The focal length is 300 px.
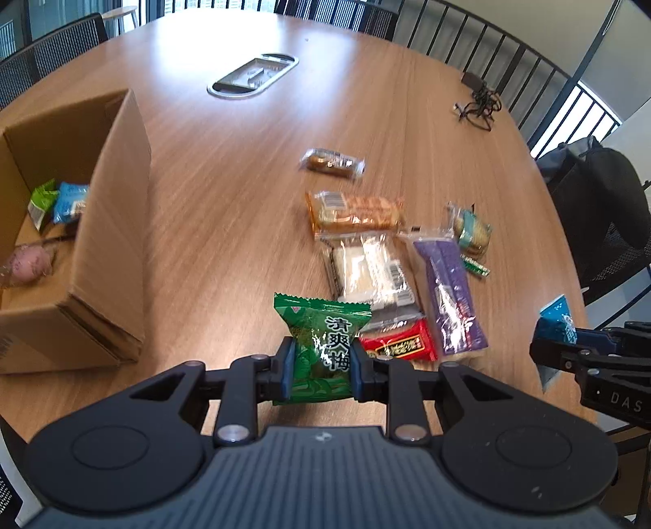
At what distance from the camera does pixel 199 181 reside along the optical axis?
280 millimetres

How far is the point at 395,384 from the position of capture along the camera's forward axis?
8.5 cm

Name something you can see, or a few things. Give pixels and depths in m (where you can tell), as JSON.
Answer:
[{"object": "pink snack", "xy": [31, 263]}, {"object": "blue packet", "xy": [69, 202], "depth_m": 0.185}, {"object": "dark bag", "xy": [602, 195]}, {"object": "open cardboard box", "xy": [114, 228], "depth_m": 0.148}, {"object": "green plum candy packet", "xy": [322, 334], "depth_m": 0.147}]

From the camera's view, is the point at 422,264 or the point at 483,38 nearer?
the point at 422,264

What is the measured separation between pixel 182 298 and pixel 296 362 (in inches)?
4.75

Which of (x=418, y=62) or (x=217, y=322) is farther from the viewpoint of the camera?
(x=418, y=62)

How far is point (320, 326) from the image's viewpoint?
0.149 m

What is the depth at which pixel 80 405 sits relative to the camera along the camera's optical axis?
0.487 feet

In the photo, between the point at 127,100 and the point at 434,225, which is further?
the point at 434,225

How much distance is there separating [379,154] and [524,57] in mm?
1697

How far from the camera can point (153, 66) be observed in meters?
0.420

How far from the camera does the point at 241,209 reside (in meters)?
0.271

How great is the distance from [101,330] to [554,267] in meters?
0.496

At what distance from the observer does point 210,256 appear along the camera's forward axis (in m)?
0.238

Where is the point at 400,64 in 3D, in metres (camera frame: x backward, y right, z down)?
(-0.629, 0.201, -0.535)

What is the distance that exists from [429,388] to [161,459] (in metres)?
0.084

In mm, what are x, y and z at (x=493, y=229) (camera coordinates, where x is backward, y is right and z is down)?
(-343, 220, -56)

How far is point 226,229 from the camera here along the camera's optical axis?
256 millimetres
